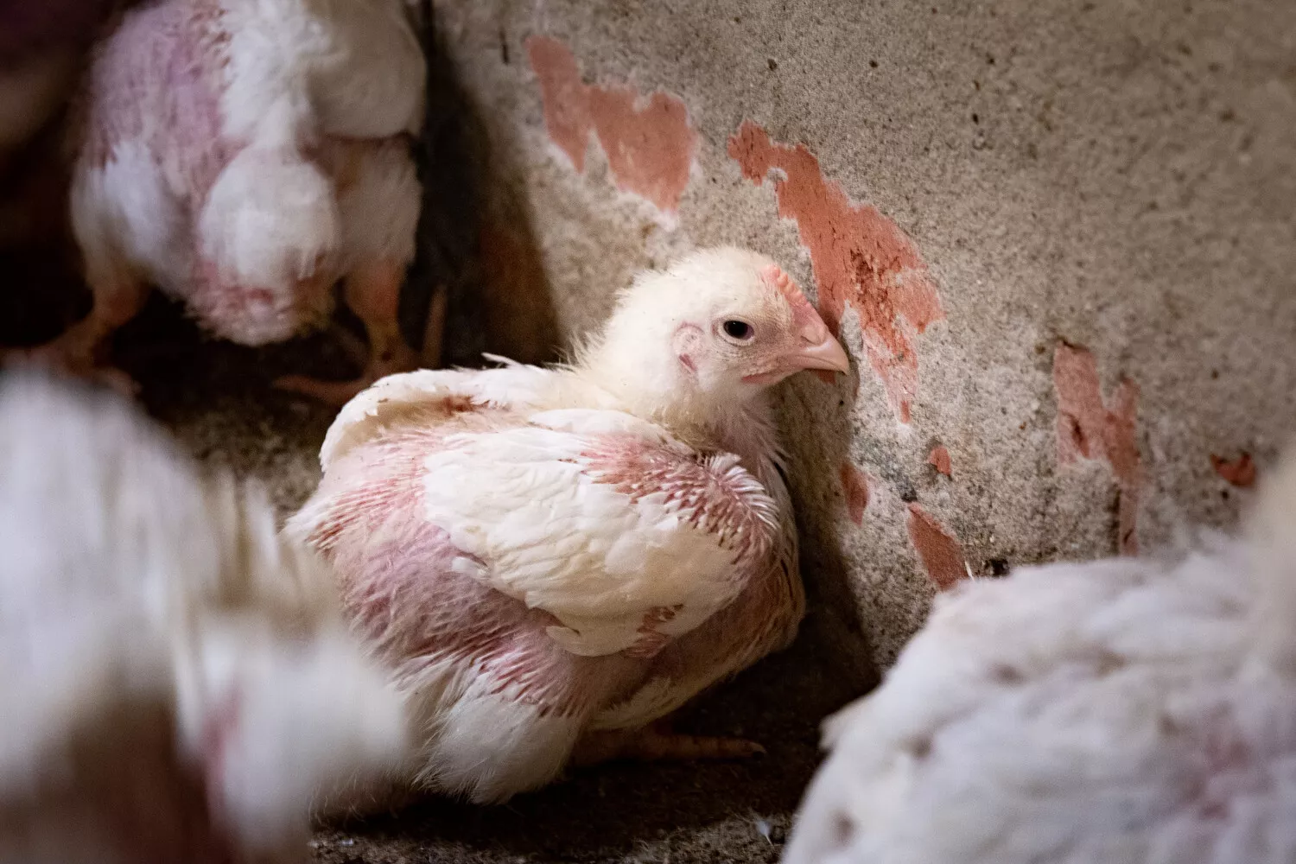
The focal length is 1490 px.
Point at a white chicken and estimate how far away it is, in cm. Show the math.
Location: (578, 529)
Opposite edges: (411, 778), (800, 292)
Size in pixels = √((800 - 411)² + (778 - 292)²) = 623 px
Actual size ≈ 27.0 cm
Depth = focal length × actual size / size in pixels = 1490 × 27.0 / 623 = 64.6 cm
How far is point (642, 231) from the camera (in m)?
0.784
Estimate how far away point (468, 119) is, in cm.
92.0
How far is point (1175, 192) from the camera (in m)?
0.510
